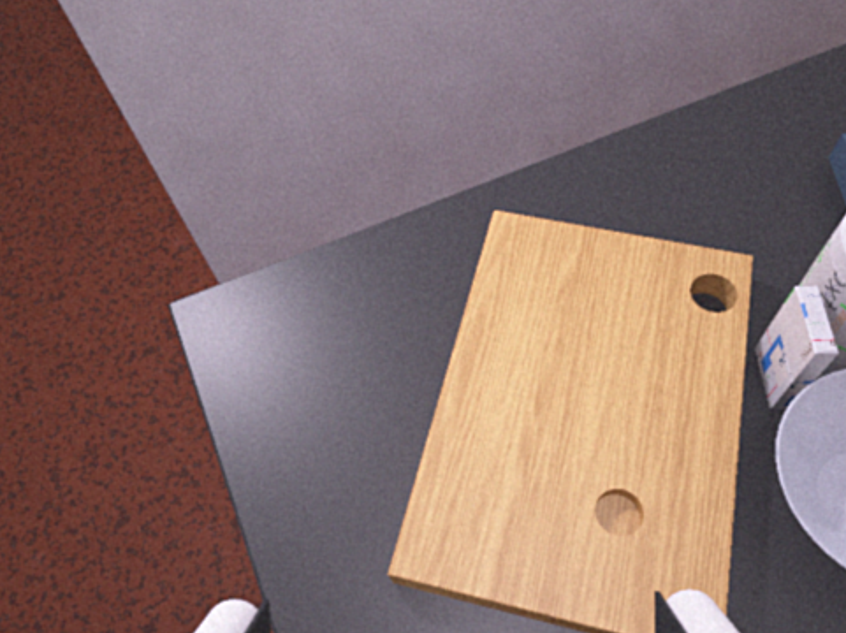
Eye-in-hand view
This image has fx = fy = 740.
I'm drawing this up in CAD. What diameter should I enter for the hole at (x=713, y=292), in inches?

1.0

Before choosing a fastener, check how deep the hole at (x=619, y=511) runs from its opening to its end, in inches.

0.4

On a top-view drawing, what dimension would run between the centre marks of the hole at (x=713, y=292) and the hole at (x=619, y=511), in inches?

5.4

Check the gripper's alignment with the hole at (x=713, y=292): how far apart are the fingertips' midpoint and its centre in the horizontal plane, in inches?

9.5

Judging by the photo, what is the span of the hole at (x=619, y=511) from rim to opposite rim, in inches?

0.9

